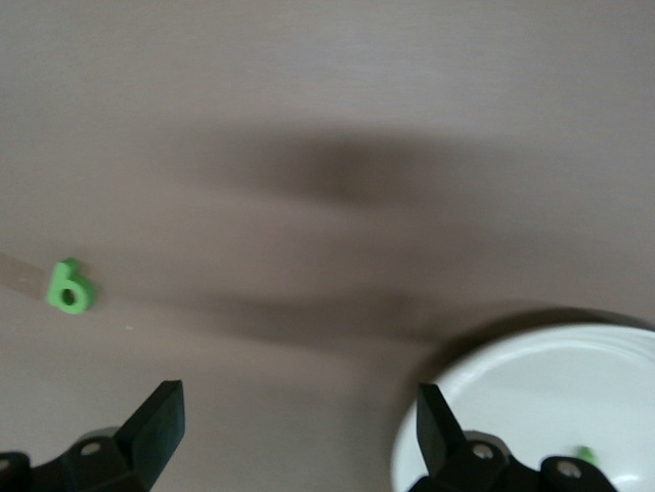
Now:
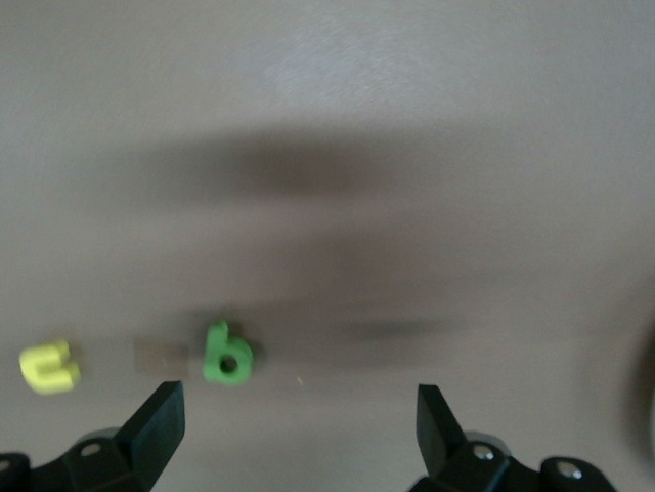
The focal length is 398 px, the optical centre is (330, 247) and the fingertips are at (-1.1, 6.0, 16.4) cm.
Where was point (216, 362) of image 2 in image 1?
[58, 291]
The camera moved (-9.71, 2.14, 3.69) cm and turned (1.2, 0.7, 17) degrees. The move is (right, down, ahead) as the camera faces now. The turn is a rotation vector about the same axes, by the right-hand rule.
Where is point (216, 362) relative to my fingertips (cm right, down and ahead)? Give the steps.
Match in image 1: (58, 291)
Lens distortion: small
With the camera's turn undone = (58, 291) rotated by (-1.2, -0.7, -17) degrees = (76, 379)
Parallax in x = 76 − 216 = -140 px
Pixels from centre = 76 − 330 = -254 px
Depth = (focal length × move right − pixels from centre × move ahead) / parallax = (398 × (-9.71) − (-254) × 3.69) / (-140) = (-3864.58 − (-937.26)) / (-140) = -2927.32 / (-140) = 20.9 cm
Right of the camera = (x − centre x) × depth / focal length = (216 − 330) × 20.9 / 398 = -6.0 cm
Down from the camera = (y − centre y) × depth / focal length = (362 − 247) × 20.9 / 398 = 6.0 cm
Offset = (right, down, depth) − fingertips = (-6.0, 6.0, 20.9) − (-1.1, 6.0, 16.4) = (-4.9, 0.0, 4.5) cm
Would the fingertips close on that exact spot? no
